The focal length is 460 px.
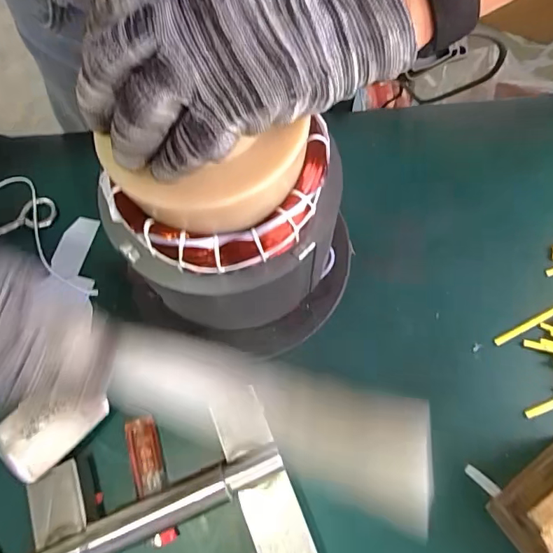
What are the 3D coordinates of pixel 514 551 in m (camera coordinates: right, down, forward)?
(0.161, 0.183, 0.342)

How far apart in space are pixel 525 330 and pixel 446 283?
70mm

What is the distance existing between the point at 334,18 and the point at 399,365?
0.279 m

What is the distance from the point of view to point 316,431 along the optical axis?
212 mm

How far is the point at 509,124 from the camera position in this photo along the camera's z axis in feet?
1.533

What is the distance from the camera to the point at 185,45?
16.4 centimetres

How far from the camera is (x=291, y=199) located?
0.820 ft

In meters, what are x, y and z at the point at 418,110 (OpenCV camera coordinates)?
(0.150, -0.176, 0.469)

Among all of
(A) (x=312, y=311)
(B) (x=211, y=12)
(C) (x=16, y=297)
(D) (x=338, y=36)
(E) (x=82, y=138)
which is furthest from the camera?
(E) (x=82, y=138)

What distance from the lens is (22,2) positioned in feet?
1.157

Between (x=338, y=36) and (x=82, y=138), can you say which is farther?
(x=82, y=138)

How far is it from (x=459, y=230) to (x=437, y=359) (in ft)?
0.401

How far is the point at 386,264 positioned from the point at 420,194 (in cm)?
8.5

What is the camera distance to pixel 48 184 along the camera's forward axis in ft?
1.496

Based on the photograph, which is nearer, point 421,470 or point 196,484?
point 421,470

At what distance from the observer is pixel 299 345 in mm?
385

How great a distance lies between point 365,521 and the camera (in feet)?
1.174

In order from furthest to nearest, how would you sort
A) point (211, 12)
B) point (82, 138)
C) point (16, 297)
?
point (82, 138), point (16, 297), point (211, 12)

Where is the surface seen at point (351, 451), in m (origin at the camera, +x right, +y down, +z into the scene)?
(0.032, 0.073, 0.208)

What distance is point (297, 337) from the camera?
15.23 inches

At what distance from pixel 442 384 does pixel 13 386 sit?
30.6 cm

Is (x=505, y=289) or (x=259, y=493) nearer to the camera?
(x=259, y=493)

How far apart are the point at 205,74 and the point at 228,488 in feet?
0.880
